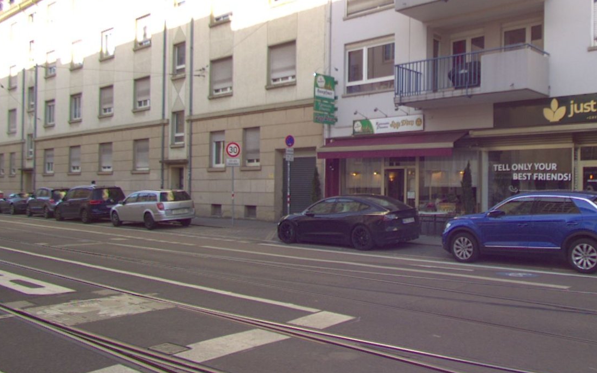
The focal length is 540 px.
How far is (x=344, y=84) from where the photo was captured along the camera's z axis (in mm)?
19771

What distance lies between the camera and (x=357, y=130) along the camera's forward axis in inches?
754

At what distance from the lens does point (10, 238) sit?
18.1m

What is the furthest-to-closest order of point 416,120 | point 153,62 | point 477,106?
point 153,62 → point 416,120 → point 477,106

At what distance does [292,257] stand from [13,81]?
1614 inches

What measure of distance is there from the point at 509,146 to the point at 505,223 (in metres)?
5.63

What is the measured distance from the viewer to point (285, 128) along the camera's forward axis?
22046mm

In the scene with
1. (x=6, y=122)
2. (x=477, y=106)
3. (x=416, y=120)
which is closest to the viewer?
(x=477, y=106)

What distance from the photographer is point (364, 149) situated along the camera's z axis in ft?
58.3

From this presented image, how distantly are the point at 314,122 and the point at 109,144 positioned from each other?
17.9 m

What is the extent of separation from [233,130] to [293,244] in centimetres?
972

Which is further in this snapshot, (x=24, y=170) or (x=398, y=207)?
(x=24, y=170)

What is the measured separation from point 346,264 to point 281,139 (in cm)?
1206

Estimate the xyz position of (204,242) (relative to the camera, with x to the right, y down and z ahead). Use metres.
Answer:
(-2.73, 1.62, 16.85)

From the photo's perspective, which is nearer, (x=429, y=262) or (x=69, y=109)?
(x=429, y=262)

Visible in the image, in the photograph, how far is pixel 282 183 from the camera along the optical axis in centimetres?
2268

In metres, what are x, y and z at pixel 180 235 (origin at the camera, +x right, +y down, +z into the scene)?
(-4.08, 1.69, 20.19)

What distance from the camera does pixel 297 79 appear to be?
21514 millimetres

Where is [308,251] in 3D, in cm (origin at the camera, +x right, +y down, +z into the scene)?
(28, 161, 1394)

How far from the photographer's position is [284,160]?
18822mm

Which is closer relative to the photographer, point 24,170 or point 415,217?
point 415,217

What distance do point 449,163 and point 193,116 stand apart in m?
14.0

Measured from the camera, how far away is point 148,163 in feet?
99.8
